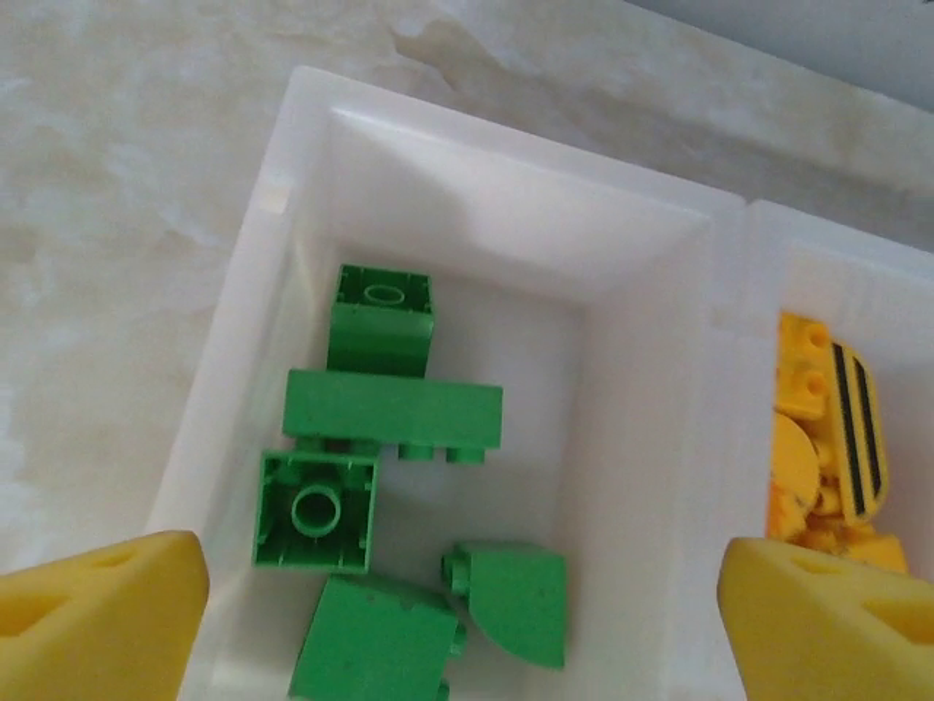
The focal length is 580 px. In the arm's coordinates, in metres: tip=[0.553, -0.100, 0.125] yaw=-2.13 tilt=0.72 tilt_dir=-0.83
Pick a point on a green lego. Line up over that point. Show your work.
Green lego: at (381, 641)
Going straight down, the gripper lands at: (390, 527)
Gap right in the image ≈ -0.006 m
Gap up in the image ≈ -0.028 m
Image right, in the arm's axes = (cos(yaw), sin(yaw)) = (cos(-2.13), sin(-2.13)) = (-0.531, -0.848)
Image up, in the arm's axes = (-sin(yaw), cos(yaw)) = (0.848, -0.531)
Move = gap right · image right + gap up · image up = -0.006 · (-0.531, -0.848) + (-0.028) · (0.848, -0.531) = (-0.021, 0.020) m
Target = tip + move = (0.553, -0.100) + (-0.021, 0.020) = (0.532, -0.080) m
Length of the move = √((-0.021)² + 0.020²) = 0.029 m
Lined up before moving (within 0.02 m)? 0.029 ≥ 0.02, so no
